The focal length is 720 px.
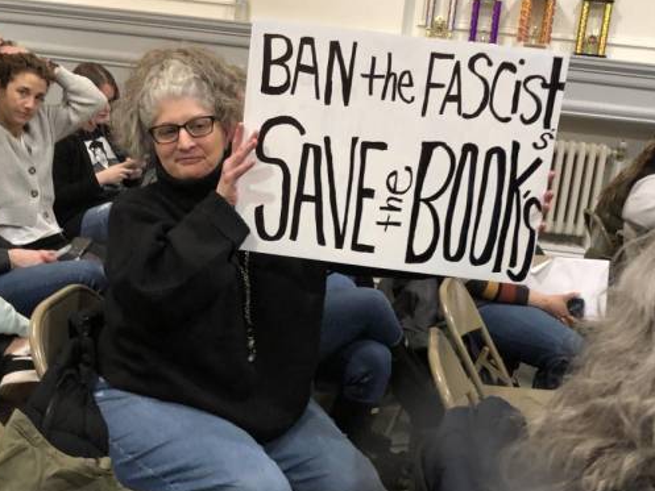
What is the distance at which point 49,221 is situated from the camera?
109 inches

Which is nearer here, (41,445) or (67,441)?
(41,445)

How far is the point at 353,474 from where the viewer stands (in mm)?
1538

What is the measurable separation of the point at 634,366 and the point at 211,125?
992 mm

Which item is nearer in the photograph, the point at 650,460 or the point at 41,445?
the point at 650,460

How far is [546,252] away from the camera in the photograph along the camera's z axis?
4.89 m

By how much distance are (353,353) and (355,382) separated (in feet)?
0.30

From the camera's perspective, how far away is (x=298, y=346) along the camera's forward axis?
1.59 meters

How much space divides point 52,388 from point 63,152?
188cm

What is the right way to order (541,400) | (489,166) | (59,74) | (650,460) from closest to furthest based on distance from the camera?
(650,460), (489,166), (541,400), (59,74)

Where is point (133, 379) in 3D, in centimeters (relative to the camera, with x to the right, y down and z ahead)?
(-40, 28, 151)

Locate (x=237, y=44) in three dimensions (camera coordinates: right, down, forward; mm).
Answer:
(-561, -1263, 4524)

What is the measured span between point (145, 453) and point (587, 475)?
0.94m

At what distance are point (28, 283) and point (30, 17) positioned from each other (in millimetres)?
2977

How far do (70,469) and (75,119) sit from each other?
2229 millimetres

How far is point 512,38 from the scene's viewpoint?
467cm

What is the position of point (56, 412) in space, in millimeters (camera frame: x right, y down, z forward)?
(-528, 326, 1419)

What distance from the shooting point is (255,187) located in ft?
4.54

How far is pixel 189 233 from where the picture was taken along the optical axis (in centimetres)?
138

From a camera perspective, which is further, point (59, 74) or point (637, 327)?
point (59, 74)

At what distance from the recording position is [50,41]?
4635 mm

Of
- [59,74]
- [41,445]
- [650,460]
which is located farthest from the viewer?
[59,74]

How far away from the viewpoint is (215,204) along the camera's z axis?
53.9 inches
